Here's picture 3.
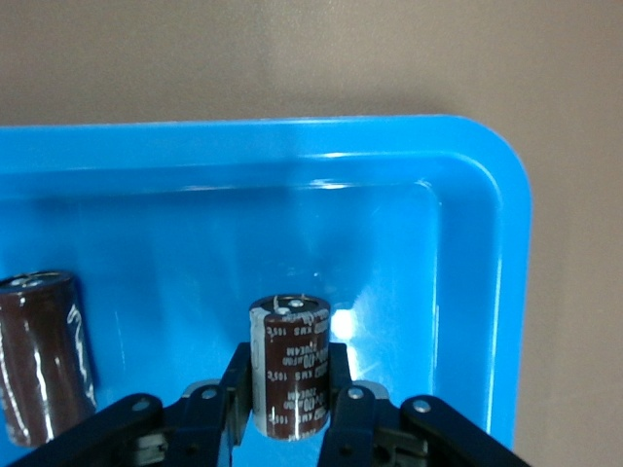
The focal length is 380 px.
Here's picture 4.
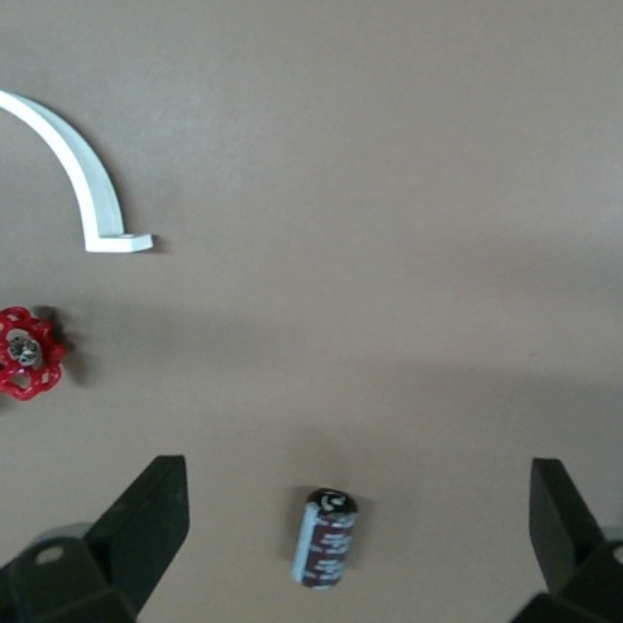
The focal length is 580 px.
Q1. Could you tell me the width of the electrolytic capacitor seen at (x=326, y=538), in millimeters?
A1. About 30 millimeters.

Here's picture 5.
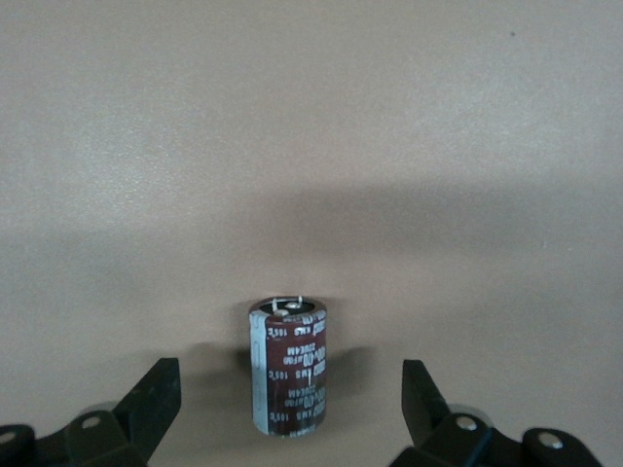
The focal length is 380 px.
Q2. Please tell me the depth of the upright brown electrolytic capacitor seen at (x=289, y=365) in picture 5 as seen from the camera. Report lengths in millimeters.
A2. Roughly 135 millimeters from the viewpoint.

